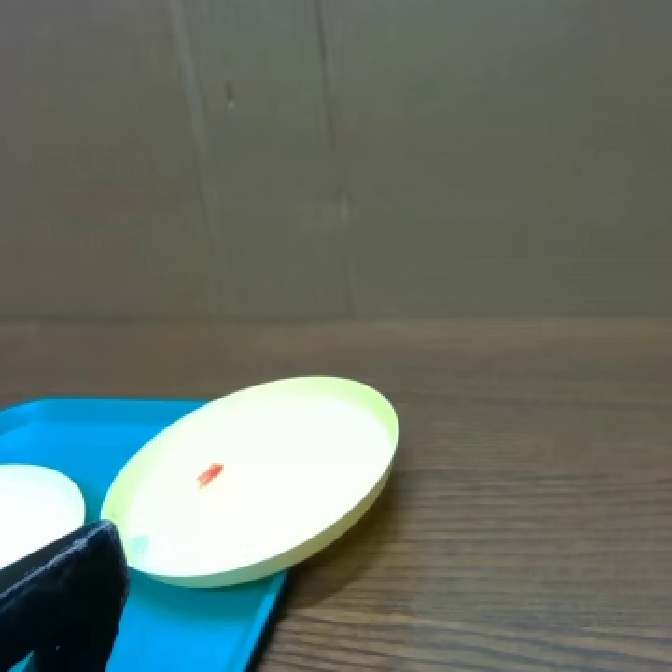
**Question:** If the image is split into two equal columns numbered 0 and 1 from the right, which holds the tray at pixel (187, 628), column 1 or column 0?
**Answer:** Column 1.

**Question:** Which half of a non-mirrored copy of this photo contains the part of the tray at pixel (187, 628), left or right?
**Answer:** Left.

